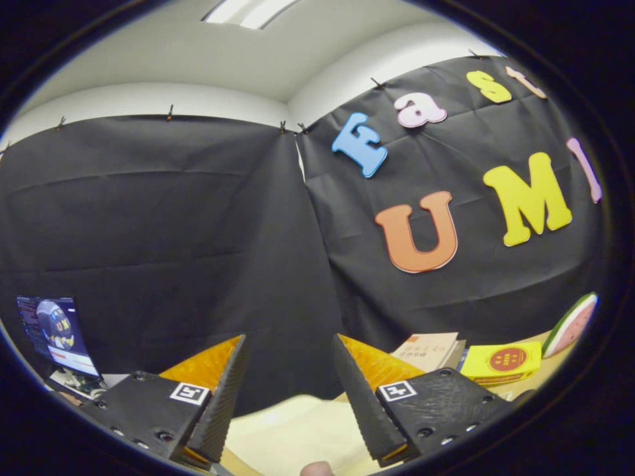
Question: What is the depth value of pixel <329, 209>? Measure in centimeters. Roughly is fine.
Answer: Approximately 104 centimeters.

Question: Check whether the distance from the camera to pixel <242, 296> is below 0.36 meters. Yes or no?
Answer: No

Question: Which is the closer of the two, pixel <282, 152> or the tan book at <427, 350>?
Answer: The tan book at <427, 350>, I think.

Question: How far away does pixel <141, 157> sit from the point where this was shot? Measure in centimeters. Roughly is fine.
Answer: 60 centimeters or so.

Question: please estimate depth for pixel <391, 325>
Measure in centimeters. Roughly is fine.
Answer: About 82 centimeters from the camera.

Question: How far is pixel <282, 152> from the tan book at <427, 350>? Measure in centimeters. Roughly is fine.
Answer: The distance is about 123 centimeters.

